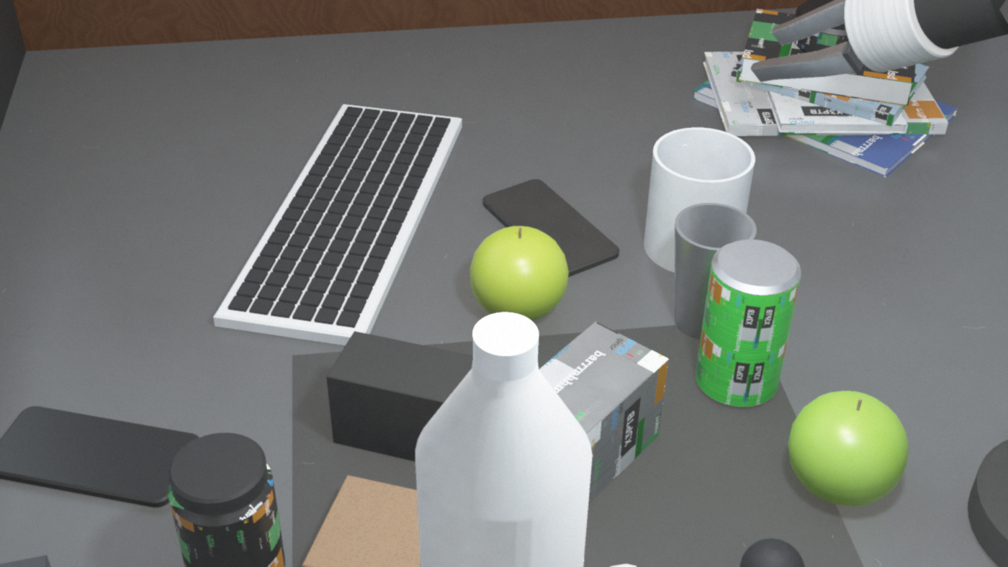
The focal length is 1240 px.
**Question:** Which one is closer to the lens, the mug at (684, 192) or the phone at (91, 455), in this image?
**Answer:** The phone.

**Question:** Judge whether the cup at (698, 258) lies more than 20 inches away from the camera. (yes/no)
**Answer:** Yes.

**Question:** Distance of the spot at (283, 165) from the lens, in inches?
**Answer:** 48.9 inches.

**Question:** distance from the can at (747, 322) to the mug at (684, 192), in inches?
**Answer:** 7.0 inches.

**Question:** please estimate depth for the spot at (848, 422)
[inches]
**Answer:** 33.8 inches.

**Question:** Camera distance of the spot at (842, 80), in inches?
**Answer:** 49.5 inches.

